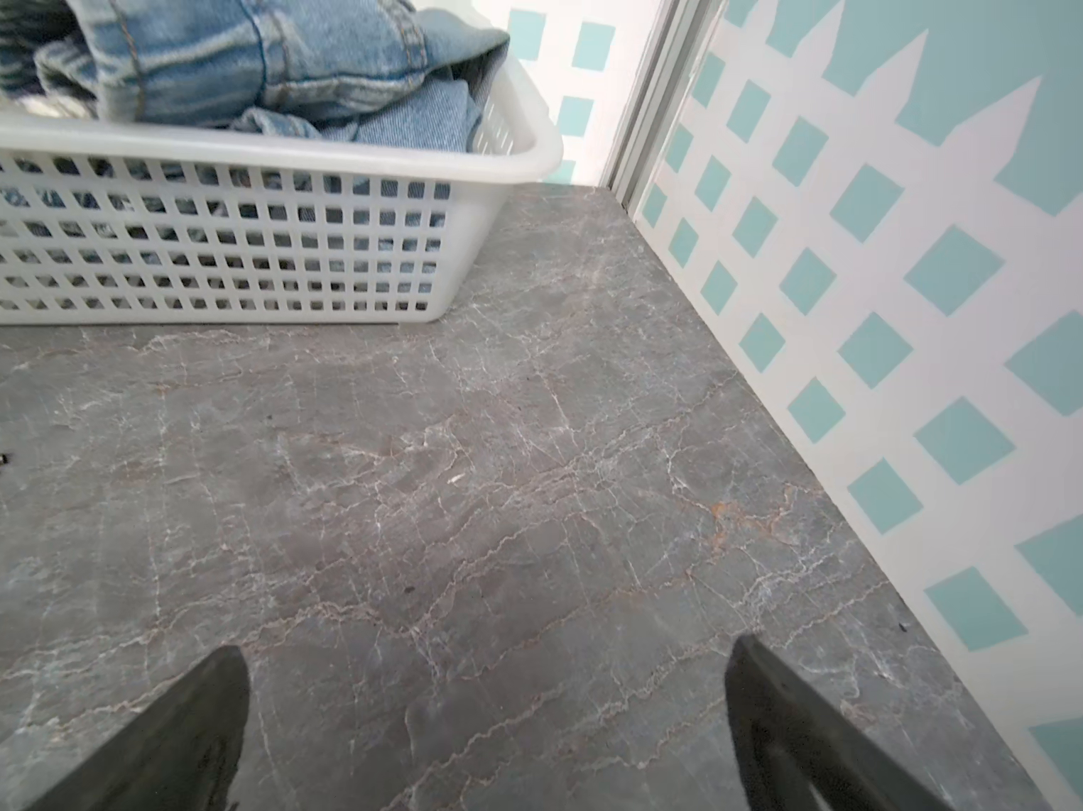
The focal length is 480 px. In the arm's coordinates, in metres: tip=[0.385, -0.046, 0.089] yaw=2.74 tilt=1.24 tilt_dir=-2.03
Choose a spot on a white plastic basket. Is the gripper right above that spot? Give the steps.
White plastic basket: pixel (62, 220)
Spot straight below the gripper: (443, 773)
Offset right in the picture ≈ -0.163 m
Offset up in the picture ≈ 0.144 m
Picture right, in the arm's axes = (cos(yaw), sin(yaw)) = (cos(2.74), sin(2.74)) = (-0.920, 0.391)
Picture up, in the arm's axes = (-sin(yaw), cos(yaw)) = (-0.391, -0.920)
Move = offset right × picture right + offset up × picture up = -0.163 × (-0.920, 0.391) + 0.144 × (-0.391, -0.920) = (0.094, -0.196) m
New position = tip + move = (0.385, -0.046) + (0.094, -0.196) = (0.479, -0.242) m
Length of the move = √(0.094² + (-0.196)²) = 0.217 m
Lined up (within 0.02 m)? 0.217 ≥ 0.02, so no
